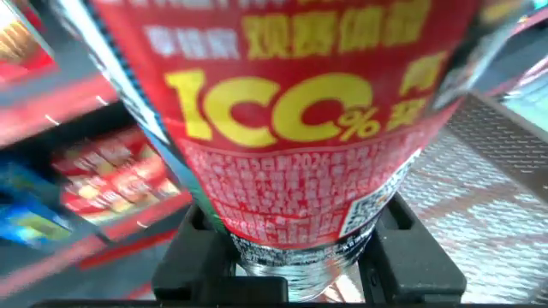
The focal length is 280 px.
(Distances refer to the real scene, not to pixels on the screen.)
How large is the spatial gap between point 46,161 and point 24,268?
0.258m

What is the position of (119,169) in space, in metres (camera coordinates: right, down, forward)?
(-0.359, 0.031, 0.673)

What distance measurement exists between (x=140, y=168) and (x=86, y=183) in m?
0.120

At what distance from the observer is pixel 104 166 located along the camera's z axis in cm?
67.0

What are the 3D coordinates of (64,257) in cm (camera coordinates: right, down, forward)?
(-50.0, 24.6, 68.7)

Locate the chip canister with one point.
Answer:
(291,128)

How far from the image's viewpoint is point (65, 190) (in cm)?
64.5

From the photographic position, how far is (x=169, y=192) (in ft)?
2.364

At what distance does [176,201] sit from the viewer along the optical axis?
29.33 inches

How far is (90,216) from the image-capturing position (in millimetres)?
688

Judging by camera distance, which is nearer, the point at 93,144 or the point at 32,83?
the point at 32,83

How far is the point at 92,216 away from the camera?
68.9cm

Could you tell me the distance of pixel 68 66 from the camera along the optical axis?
1.375 feet

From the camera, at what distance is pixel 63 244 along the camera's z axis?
0.698 metres

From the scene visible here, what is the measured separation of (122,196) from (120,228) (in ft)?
0.387

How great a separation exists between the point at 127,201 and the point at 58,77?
1.194ft

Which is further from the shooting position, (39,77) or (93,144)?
(93,144)
